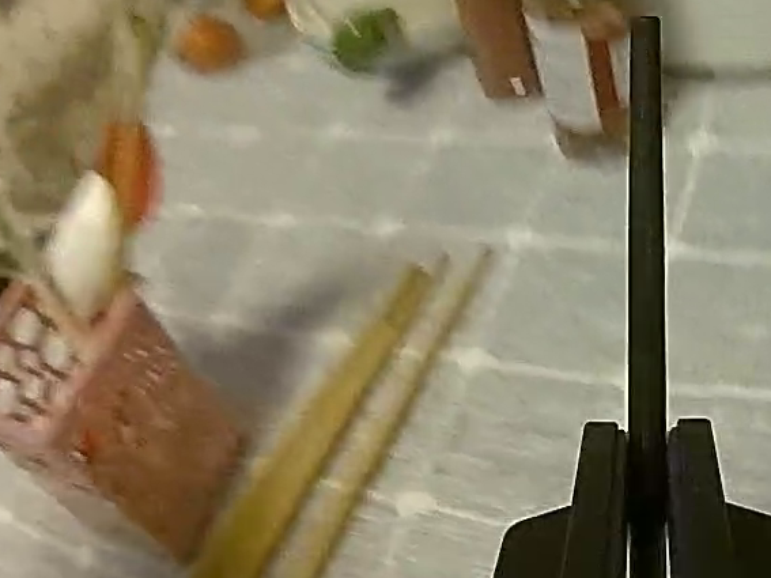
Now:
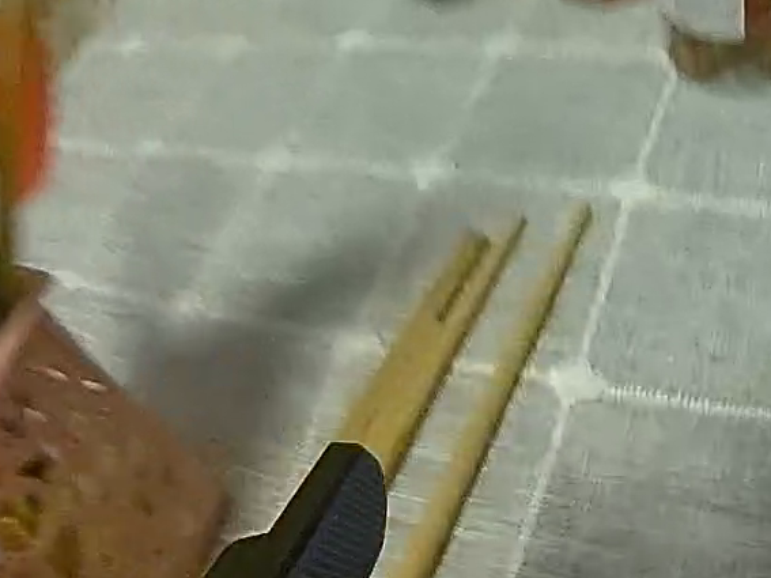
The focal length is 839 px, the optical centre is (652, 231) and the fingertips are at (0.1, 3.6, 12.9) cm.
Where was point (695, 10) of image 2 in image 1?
[566, 111]
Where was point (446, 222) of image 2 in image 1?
[396, 259]
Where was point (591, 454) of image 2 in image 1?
[480, 405]
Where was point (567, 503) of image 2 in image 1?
[463, 435]
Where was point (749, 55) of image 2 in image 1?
[611, 139]
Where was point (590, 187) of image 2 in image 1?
[492, 234]
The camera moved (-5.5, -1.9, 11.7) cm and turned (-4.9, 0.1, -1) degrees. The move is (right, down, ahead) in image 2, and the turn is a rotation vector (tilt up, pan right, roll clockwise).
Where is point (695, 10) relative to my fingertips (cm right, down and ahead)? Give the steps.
Match in image 1: (566, 111)
Lens distortion: small
Without the rotation = (566, 111) rotated by (4.9, -0.1, 1) degrees = (566, 35)
Parallax in x = 566 − 695 = -129 px
Pixels from centre = 566 − 652 = -86 px
Depth = (focal length × move right − pixels from centre × move ahead) ÷ parallax = (839 × (-5.5) − (-86) × 11.7) ÷ (-129) = (-4614.5 − (-1006.2)) ÷ (-129) = -3608.3 ÷ (-129) = 28.0 cm
Right of the camera ≈ 1.5 cm
Down from the camera ≈ -7.6 cm
Offset = (right, down, depth) − fingertips = (1.5, -7.6, 28.0) − (0.1, 3.6, 12.9) = (1.4, -11.2, 15.1) cm
Would the fingertips close on that exact spot? no
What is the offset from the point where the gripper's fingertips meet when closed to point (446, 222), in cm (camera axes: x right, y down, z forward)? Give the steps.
Match in image 1: (396, 259)
Lens distortion: too large to triangulate
Depth ≈ 27.0 cm
Right of the camera = (x − centre x) × depth ÷ focal length = (446 − 652) × 27.0 ÷ 839 = -6.6 cm
Down from the camera = (y − centre y) × depth ÷ focal length = (222 − 231) × 27.0 ÷ 839 = -0.3 cm
Offset = (right, down, depth) − fingertips = (-6.6, -0.3, 27.0) − (0.1, 3.6, 12.9) = (-6.7, -3.9, 14.1) cm
Would the fingertips close on that exact spot? no
